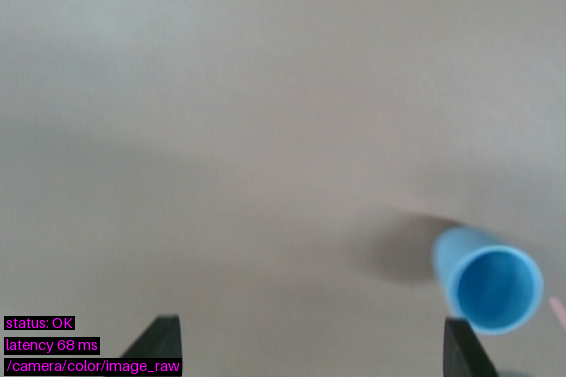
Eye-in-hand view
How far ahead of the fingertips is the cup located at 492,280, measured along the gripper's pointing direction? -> Roughly 25.5 centimeters ahead of the tips.
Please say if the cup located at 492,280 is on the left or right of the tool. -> For the cup located at 492,280, it's right.
